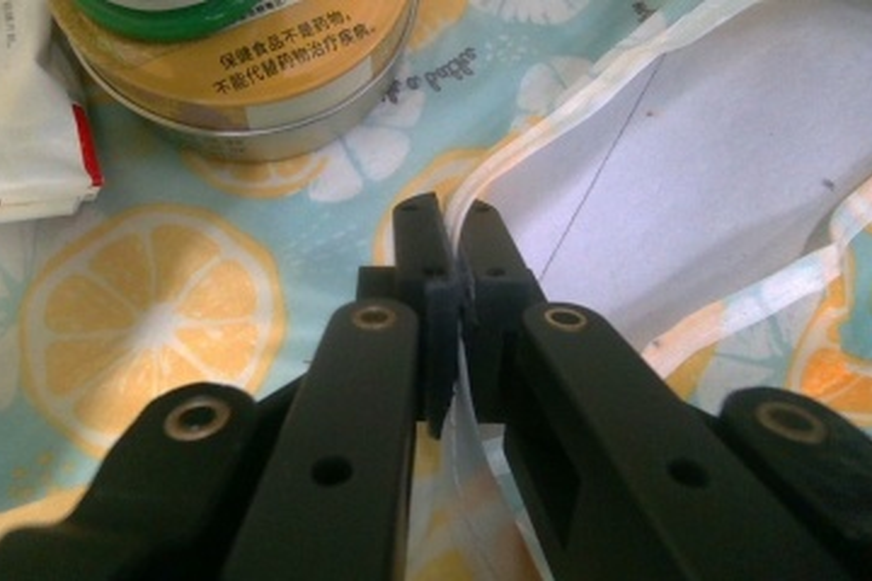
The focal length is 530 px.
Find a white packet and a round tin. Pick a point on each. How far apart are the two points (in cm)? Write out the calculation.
White packet: at (20, 175), depth ≈ 10.1 cm
Round tin: at (255, 90), depth ≈ 9.3 cm
Difference across the image ≈ 5.0 cm
Depth difference = 10.1 - 9.3 = 0.8 cm
Distance = sqrt(difference across the image^2 + depth difference^2) = sqrt(5.0^2 + 0.8^2) = 5.1 cm
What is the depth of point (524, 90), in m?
0.120
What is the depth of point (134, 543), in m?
0.033
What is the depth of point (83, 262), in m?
0.104
